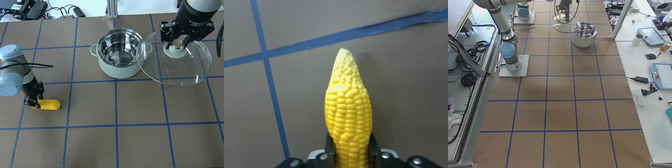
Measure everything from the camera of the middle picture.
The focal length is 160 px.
Camera distance of the corn located at column 347, row 112?
(a) 0.13 m
(b) 0.06 m
Answer: a
Work out which of the spot at column 320, row 22 and the spot at column 226, row 52 is closer to the camera.
(a) the spot at column 226, row 52
(b) the spot at column 320, row 22
Answer: b
Camera-to-spot at column 313, row 61 range?
(a) 0.38 m
(b) 0.79 m
(c) 0.18 m
Answer: c
What depth would a depth sensor at the camera report for the spot at column 399, row 116?
(a) 1.56 m
(b) 0.16 m
(c) 0.73 m
(d) 0.34 m
Answer: b
Distance of the spot at column 272, row 157 from the lens?
(a) 0.24 m
(b) 0.52 m
(c) 0.35 m
Answer: a
how about the spot at column 377, row 144, is it farther than 0.3 m from the camera
(a) No
(b) Yes
Answer: a
